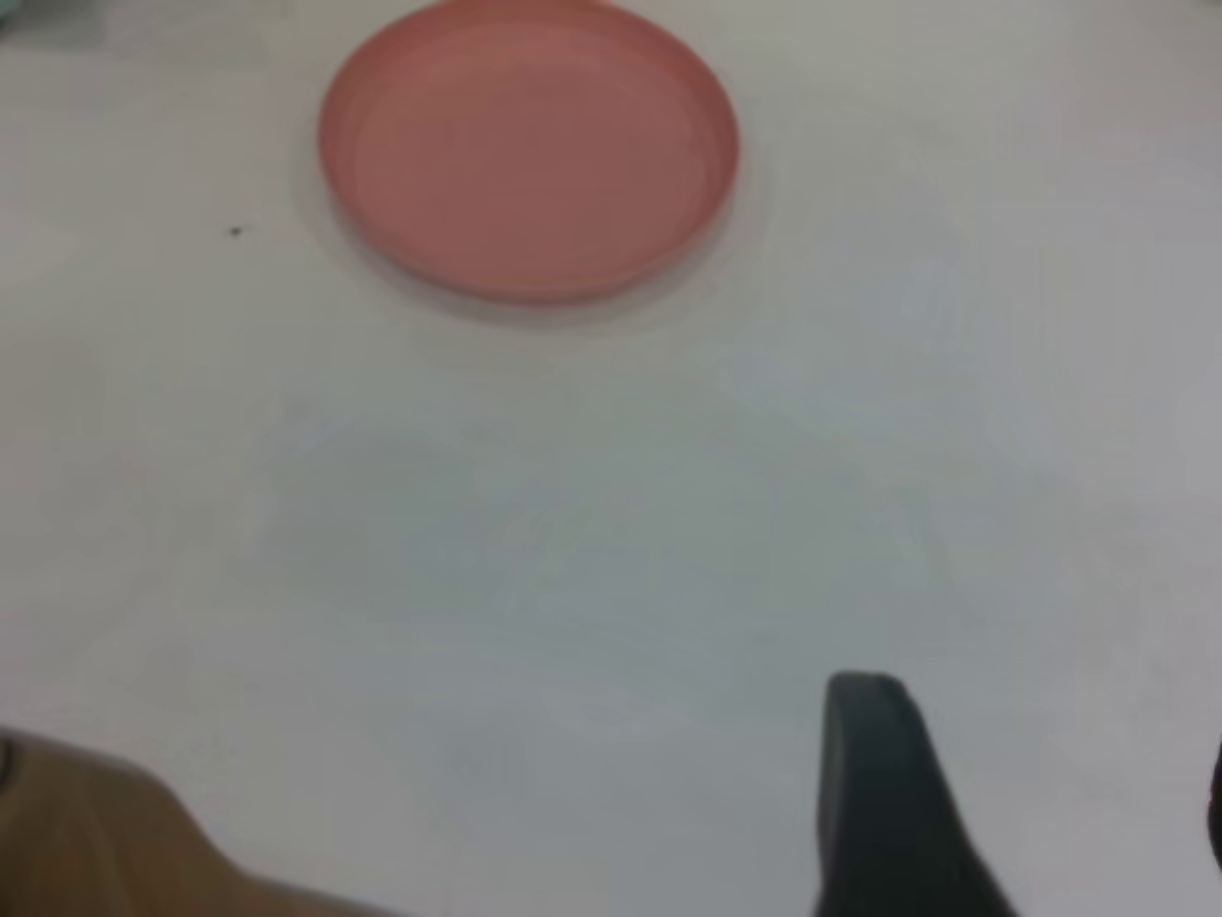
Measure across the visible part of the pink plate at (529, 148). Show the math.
True size ≈ 20.2 cm
Opposite edges: (319, 151), (737, 151)
Size in the image = 737 - 319 = 418 px
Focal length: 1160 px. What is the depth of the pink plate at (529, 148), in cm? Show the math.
Distance from the camera = focal length · true size / size in the image = 1160 · 20.2 / 418 = 56.1 cm
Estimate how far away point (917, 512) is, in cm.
48.5
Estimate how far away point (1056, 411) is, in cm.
51.6
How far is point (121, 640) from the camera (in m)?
0.438
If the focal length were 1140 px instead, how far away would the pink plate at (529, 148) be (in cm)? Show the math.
Distance from the camera = focal length · true size / size in the image = 1140 · 20.2 / 418 = 55.1 cm
